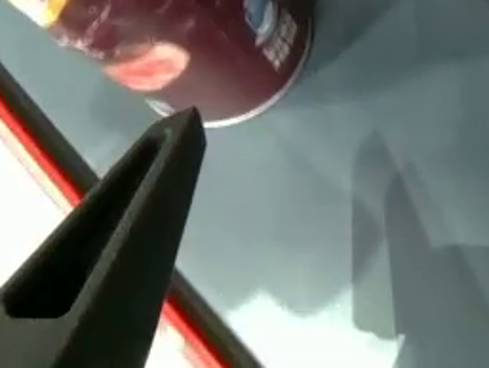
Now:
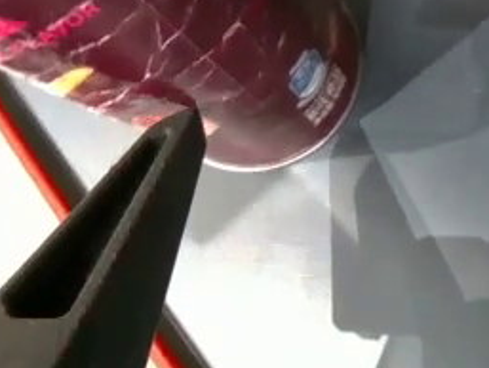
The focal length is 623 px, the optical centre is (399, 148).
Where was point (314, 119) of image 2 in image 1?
[274, 60]
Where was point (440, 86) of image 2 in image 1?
[387, 39]
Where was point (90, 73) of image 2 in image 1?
out of view
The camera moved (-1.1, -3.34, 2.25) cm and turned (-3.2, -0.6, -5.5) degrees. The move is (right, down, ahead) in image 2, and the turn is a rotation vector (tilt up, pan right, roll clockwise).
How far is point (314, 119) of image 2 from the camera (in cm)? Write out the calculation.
Same point in image 1: (274, 60)
Lens distortion: small
Without the rotation = (274, 60) rotated by (3.2, 0.6, 5.5) degrees = (290, 13)
Disparity in y = 13 - 119 = -106 px
Pixels from centre = 13 - 148 = -135 px
Depth = (focal length * move down - pixels from centre * move ahead) / disparity = (623 * (-3.34) - (-135) * 2.25) / (-106) = (-2080.82 - (-303.75)) / (-106) = -1777.07 / (-106) = 16.8 cm
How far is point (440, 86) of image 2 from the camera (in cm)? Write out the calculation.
Same point in image 1: (387, 39)
Lens distortion: small
Without the rotation = (387, 39) rotated by (3.2, 0.6, 5.5) degrees = (406, 2)
Disparity in y = 2 - 86 = -84 px
Pixels from centre = 2 - 148 = -146 px
Depth = (focal length * move down - pixels from centre * move ahead) / disparity = (623 * (-3.34) - (-146) * 2.25) / (-84) = (-2080.82 - (-328.5)) / (-84) = -1752.32 / (-84) = 20.9 cm
